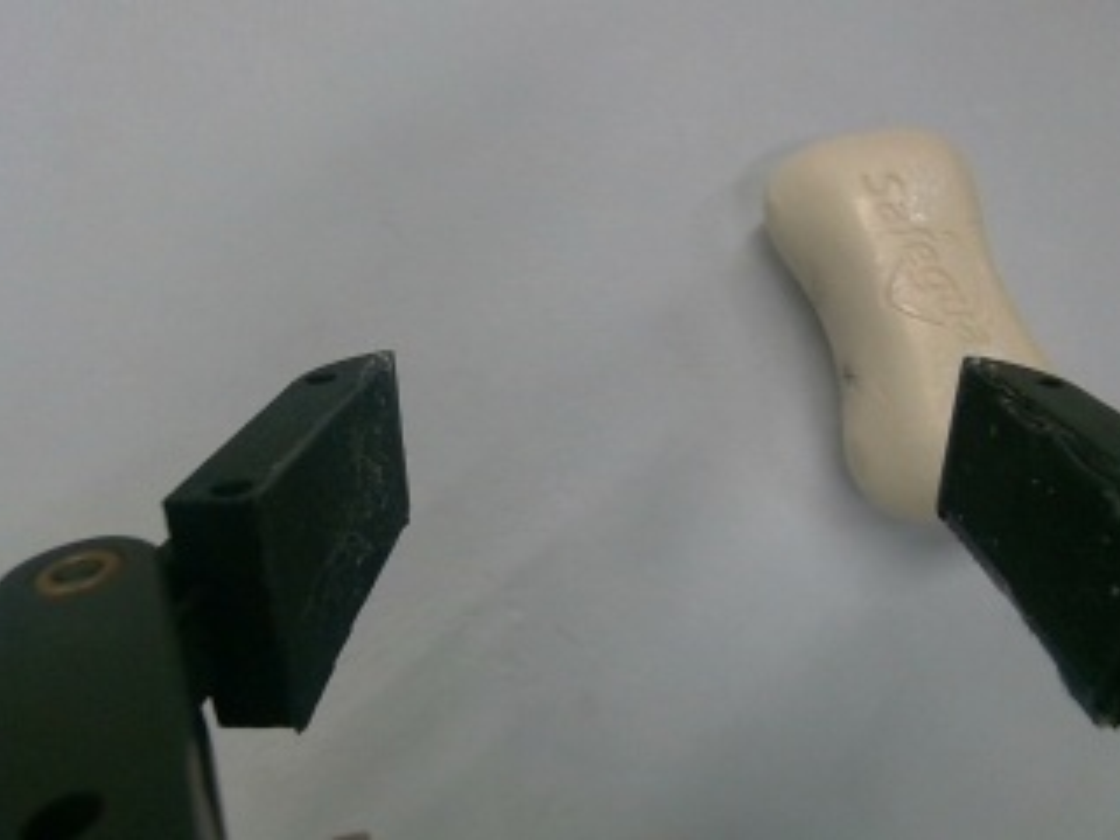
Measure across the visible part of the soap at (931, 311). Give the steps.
True size ≈ 3.8 cm
Edge pixels: (831, 346), (1003, 286)
Apparent size = sqrt((1003 - 831)^2 + (346 - 286)^2) = 182 px
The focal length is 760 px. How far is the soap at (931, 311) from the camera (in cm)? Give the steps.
Depth = focal length * true size / apparent size = 760 * 3.8 / 182 = 15.9 cm
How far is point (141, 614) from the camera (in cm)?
6.3
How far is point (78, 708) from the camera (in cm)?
5.4
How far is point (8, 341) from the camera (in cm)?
17.6
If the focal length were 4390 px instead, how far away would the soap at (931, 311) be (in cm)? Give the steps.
Depth = focal length * true size / apparent size = 4390 * 3.8 / 182 = 91.7 cm
